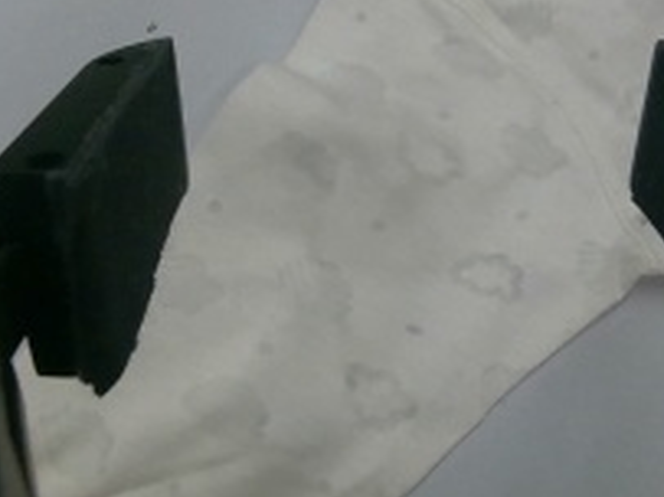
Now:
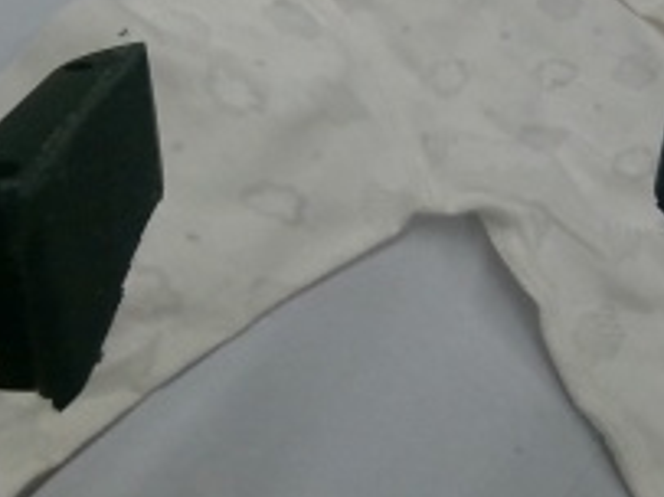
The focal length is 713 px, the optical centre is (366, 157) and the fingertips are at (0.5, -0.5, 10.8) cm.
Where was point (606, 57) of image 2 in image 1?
out of view
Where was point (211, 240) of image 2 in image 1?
[433, 330]
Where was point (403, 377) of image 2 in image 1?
[653, 459]
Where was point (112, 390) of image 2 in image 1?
out of view
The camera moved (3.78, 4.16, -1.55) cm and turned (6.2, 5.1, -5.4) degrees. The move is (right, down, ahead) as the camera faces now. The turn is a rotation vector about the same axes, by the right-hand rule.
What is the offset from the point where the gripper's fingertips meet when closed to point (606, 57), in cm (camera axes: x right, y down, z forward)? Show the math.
In image 1: out of view, so can't triangulate
Estimated depth: about 25.4 cm
Right of the camera = (x - centre x) * depth / focal length = (606 - 366) * 25.4 / 713 = 8.5 cm
Down from the camera = (y - centre y) * depth / focal length = (57 - 157) * 25.4 / 713 = -3.6 cm
Offset = (right, down, depth) - fingertips = (8.5, -3.6, 25.4) - (0.5, -0.5, 10.8) = (8.0, -3.1, 14.6) cm
Between the fingers? no
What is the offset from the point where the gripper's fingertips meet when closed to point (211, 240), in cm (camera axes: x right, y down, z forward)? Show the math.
In image 1: (433, 330)
Lens distortion: small
Corrected for the turn = (433, 330) rotated by (-6.2, -5.1, 5.4) degrees = (350, 416)
Disparity in y = 416 - 240 = 176 px
Pixels from centre = 416 - 157 = 259 px
Depth = (focal length * move down - pixels from centre * move ahead) / disparity = (713 * 4.16 - 259 * (-1.55)) / 176 = (2966.08 - (-401.45)) / 176 = 3367.53 / 176 = 19.1 cm
Right of the camera = (x - centre x) * depth / focal length = (211 - 366) * 19.1 / 713 = -4.2 cm
Down from the camera = (y - centre y) * depth / focal length = (240 - 157) * 19.1 / 713 = 2.2 cm
Offset = (right, down, depth) - fingertips = (-4.2, 2.2, 19.1) - (0.5, -0.5, 10.8) = (-4.7, 2.7, 8.3) cm
Between the fingers? no
